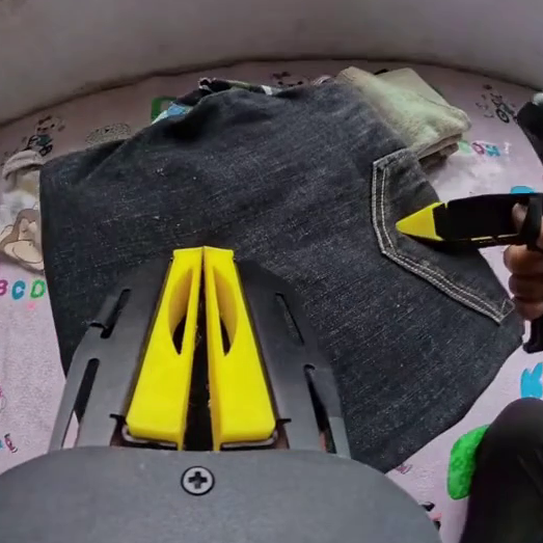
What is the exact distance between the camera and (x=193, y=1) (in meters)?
0.467

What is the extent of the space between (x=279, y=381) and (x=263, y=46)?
81.8 centimetres

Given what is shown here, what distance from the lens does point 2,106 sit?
1.734 ft

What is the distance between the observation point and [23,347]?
412 millimetres

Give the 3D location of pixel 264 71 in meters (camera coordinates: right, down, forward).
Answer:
(0.009, -0.503, 0.642)

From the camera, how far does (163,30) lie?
517mm

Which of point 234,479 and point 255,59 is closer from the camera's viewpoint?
point 234,479

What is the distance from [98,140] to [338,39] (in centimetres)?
68.7

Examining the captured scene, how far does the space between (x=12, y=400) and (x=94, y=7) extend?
34.29 inches

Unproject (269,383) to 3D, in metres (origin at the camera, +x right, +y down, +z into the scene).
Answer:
(0.000, 0.030, 0.076)

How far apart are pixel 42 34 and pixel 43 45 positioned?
3.2cm

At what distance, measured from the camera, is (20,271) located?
46.0cm

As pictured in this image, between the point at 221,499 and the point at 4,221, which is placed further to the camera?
the point at 4,221

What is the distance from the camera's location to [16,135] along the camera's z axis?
577 mm

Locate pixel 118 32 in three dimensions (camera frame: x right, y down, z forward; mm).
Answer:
(-323, -577, 483)

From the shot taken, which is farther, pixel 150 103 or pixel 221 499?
pixel 150 103

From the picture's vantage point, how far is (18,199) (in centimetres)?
47.6

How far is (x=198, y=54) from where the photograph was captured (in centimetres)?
60.9

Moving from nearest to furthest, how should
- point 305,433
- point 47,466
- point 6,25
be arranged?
1. point 47,466
2. point 305,433
3. point 6,25

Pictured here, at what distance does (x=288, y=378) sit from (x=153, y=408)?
0.037m

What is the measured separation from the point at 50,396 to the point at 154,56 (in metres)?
0.820

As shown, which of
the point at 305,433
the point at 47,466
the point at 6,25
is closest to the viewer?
the point at 47,466

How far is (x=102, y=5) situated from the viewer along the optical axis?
402 mm
